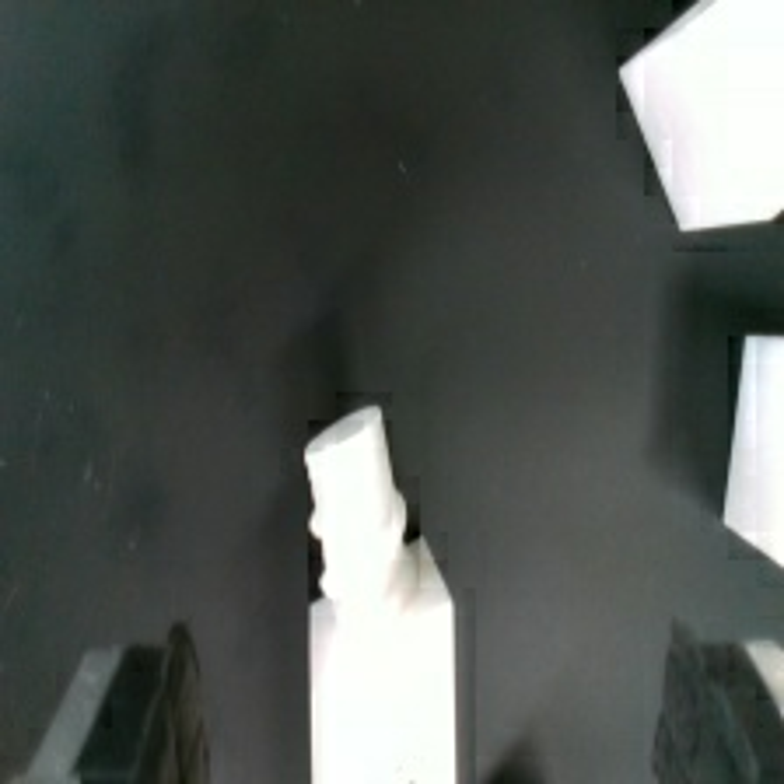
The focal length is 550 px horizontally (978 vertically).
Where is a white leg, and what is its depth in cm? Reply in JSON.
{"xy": [379, 596], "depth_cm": 13.7}
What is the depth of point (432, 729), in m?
0.132
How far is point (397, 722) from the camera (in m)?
0.132
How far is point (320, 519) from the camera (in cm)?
13.8
